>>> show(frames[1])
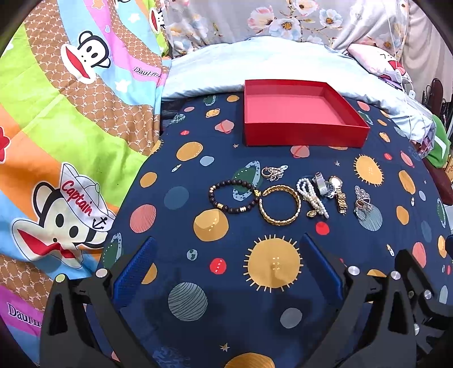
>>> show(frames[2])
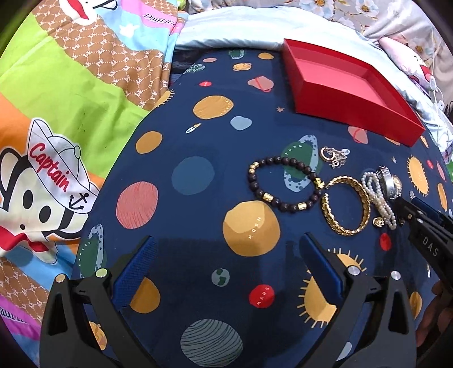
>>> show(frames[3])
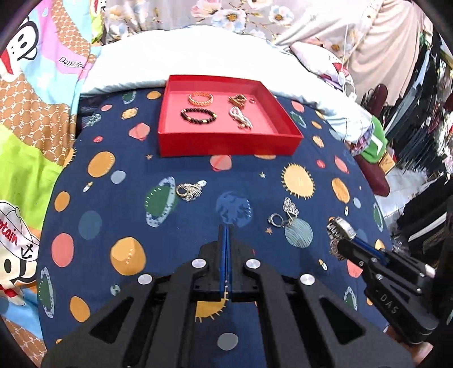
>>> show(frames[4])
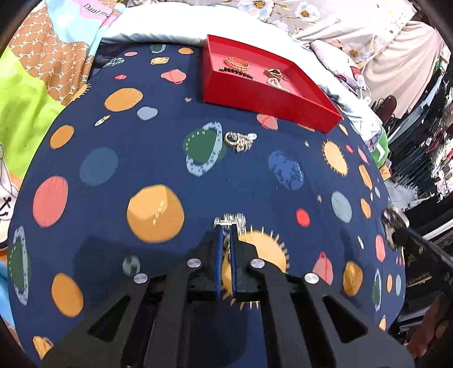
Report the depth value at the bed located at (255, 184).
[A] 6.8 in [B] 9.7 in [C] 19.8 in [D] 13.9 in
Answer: A
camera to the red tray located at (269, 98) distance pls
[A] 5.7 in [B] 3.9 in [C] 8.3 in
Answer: C
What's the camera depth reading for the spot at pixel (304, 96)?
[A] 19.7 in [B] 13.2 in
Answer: B
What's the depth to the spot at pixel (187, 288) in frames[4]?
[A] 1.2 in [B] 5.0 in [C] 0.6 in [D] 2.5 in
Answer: D
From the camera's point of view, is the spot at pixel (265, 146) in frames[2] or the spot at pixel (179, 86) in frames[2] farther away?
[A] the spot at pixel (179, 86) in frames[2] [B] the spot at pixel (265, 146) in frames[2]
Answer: A
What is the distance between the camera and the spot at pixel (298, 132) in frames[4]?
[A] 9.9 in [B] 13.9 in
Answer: A
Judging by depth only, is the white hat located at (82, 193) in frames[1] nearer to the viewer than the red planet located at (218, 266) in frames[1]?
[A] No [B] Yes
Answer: A
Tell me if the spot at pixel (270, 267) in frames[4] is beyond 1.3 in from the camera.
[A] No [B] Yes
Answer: B
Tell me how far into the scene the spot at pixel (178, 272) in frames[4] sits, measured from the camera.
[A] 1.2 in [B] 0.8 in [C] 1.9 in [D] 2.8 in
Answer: D
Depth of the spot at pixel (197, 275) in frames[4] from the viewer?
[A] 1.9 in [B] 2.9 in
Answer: B
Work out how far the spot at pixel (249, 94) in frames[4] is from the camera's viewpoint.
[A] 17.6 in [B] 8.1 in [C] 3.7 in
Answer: B
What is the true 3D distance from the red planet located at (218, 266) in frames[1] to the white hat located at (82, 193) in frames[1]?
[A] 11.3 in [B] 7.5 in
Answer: A
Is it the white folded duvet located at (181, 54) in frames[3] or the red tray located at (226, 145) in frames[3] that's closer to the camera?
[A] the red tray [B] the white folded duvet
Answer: A
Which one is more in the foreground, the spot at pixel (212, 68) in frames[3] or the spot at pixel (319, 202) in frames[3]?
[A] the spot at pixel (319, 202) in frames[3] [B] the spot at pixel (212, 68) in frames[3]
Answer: A
